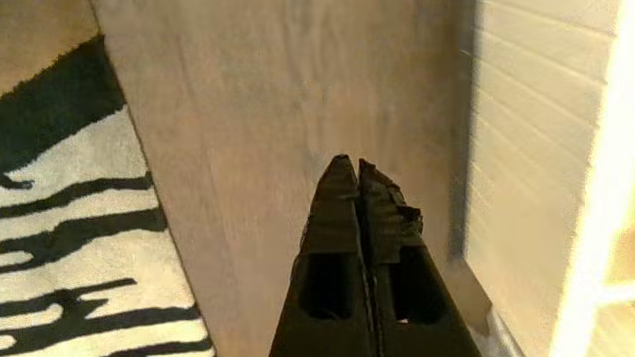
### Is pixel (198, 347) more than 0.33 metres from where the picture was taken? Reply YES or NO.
YES

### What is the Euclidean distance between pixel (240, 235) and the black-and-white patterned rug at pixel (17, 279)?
0.349 metres

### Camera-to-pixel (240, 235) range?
0.709 metres

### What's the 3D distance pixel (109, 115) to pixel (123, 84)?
0.047 metres

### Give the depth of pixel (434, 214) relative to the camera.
0.735 metres

